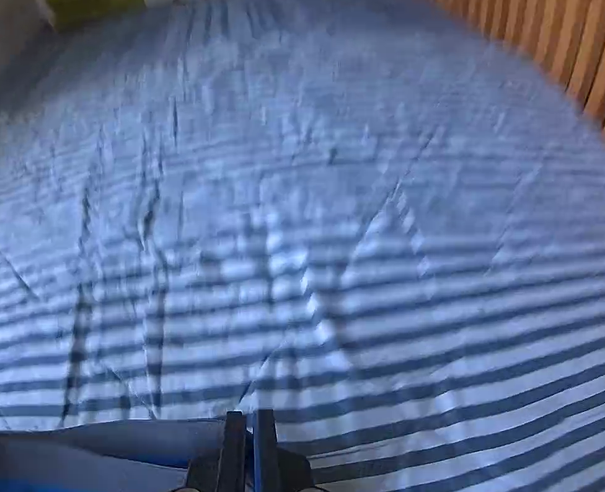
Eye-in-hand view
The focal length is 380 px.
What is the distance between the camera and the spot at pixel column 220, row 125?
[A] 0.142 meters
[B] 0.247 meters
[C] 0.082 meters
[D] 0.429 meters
D
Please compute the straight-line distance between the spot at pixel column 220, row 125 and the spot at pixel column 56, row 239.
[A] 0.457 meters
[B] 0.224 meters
B
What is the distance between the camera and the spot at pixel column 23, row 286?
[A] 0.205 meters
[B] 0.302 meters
B
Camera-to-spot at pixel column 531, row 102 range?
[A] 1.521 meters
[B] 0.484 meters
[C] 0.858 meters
B
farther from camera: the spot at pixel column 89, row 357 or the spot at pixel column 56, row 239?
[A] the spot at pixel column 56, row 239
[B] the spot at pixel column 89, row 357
A
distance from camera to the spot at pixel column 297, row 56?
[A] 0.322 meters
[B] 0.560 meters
B
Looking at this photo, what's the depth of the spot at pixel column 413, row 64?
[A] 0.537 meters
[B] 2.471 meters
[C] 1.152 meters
A
